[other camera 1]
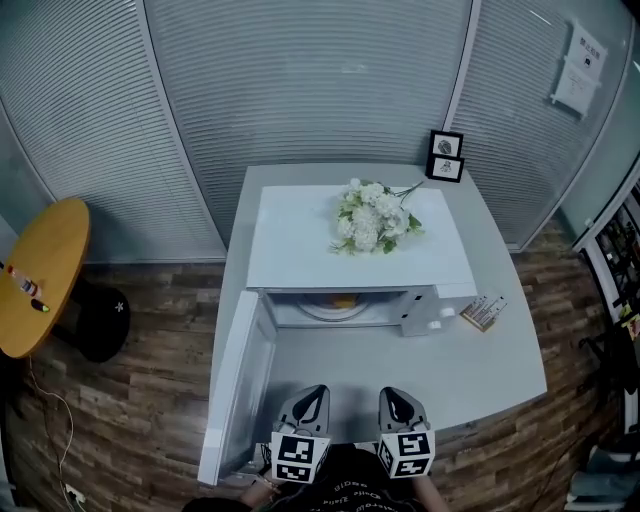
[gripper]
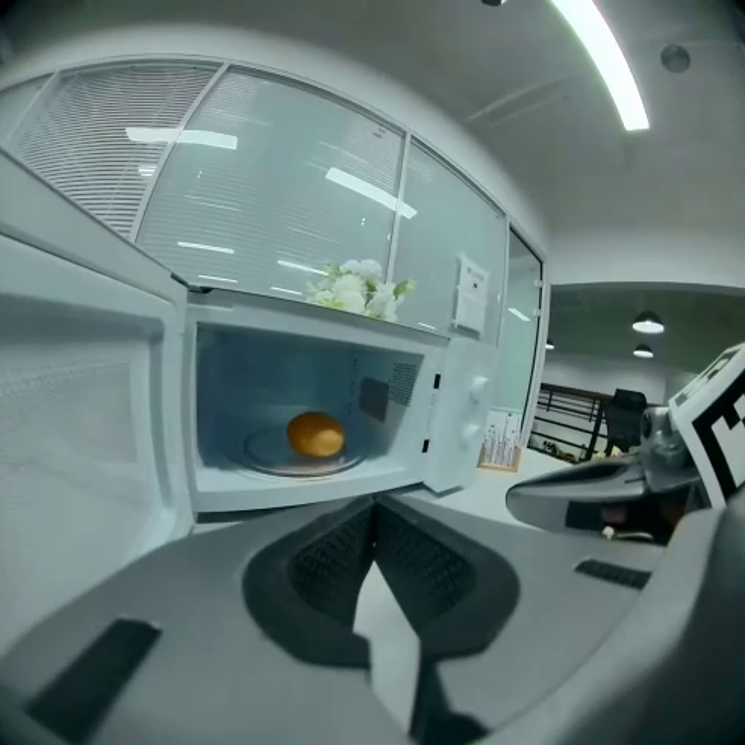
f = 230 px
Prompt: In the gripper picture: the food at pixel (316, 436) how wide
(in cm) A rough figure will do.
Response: 8 centimeters.

